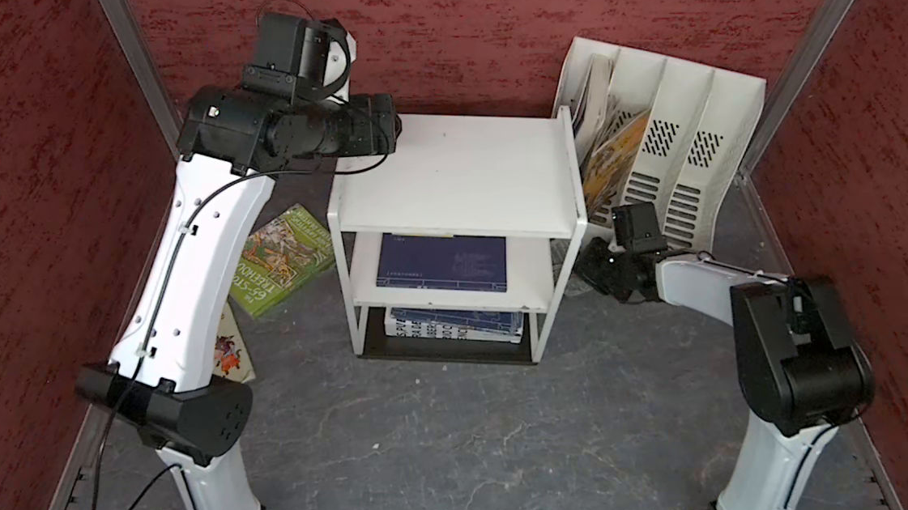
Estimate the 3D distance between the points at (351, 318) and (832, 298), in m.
0.578
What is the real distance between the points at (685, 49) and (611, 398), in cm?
63.7
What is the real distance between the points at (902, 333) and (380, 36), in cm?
94.4
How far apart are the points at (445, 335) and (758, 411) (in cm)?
49.5
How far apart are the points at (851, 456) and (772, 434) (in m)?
0.461
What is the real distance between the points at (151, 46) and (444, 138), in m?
0.631
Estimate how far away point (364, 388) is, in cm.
91.5
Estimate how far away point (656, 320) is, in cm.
99.8
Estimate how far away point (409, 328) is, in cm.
93.3
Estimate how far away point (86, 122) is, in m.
0.927
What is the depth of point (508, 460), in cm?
84.7
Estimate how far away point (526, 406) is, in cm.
89.9
